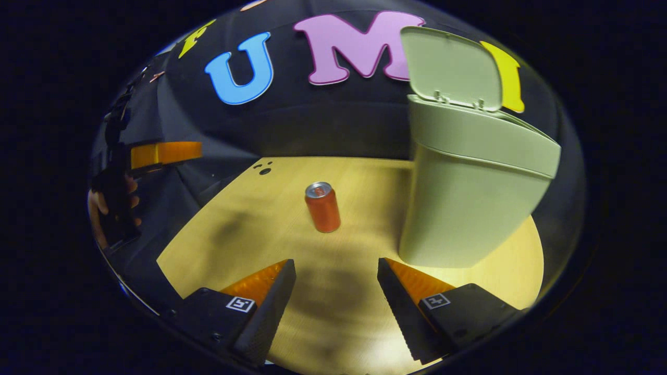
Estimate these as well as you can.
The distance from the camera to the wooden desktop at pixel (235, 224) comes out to 420 mm.
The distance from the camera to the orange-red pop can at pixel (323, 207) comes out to 313 mm.
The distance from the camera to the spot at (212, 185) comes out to 773 mm.
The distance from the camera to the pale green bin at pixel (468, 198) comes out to 125 mm.
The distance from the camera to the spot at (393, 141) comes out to 491 mm.
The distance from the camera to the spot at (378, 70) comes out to 301 mm.
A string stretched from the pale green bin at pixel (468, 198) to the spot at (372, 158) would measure 483 mm.
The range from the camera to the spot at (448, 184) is 129 mm.
